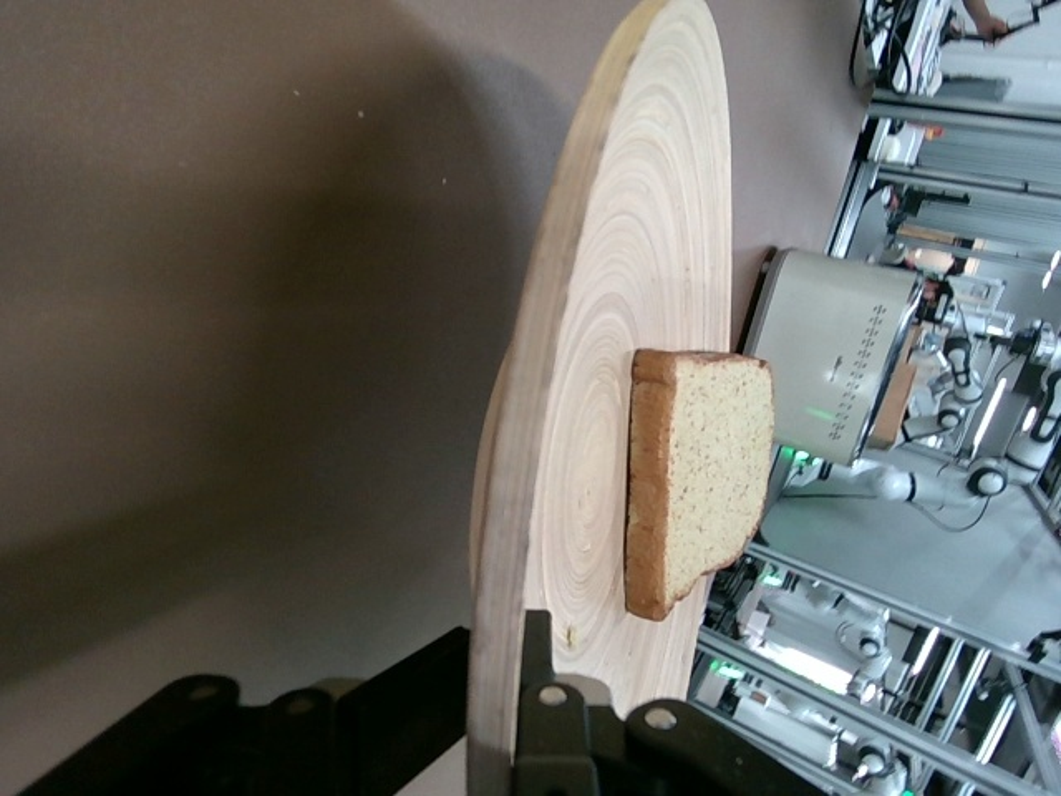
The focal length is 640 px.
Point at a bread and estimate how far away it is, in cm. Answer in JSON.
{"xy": [702, 407], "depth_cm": 27.9}
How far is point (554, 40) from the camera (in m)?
0.270
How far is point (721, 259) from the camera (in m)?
0.318
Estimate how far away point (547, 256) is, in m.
0.125
